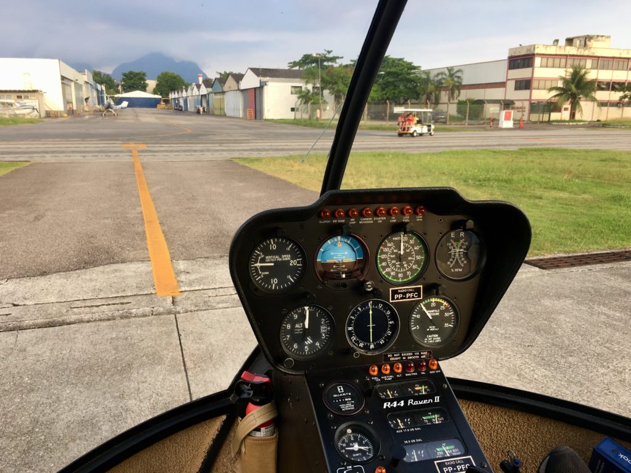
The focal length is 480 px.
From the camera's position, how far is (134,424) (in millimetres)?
2545

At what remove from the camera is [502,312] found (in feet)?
13.3

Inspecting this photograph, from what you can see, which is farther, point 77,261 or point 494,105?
point 494,105

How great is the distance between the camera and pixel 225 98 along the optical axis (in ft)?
13.2

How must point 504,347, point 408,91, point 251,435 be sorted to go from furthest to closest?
point 408,91
point 504,347
point 251,435

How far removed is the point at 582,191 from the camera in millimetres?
10039

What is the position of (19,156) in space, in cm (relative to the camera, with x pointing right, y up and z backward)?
(-952, 259, -1531)

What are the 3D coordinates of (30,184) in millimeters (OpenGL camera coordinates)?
(-5954, 1088, -9945)

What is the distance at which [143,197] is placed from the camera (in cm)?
879

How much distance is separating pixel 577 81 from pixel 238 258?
3.36m

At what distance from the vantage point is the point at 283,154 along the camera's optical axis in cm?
1730

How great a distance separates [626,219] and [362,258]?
7.55 meters

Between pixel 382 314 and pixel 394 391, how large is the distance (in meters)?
0.28

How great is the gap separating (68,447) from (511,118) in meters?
34.3

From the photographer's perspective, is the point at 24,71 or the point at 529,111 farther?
the point at 24,71

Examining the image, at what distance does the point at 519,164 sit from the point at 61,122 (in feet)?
124

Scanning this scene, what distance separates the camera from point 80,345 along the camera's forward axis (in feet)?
10.9

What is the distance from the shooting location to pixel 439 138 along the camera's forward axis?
24953mm

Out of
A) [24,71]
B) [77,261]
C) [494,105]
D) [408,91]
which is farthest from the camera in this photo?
[24,71]

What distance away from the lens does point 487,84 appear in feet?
20.1

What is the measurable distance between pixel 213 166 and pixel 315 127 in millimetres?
10969

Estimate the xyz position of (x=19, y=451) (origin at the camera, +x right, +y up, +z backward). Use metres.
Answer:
(-1.43, -1.04, -2.29)

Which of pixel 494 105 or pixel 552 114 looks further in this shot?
pixel 494 105
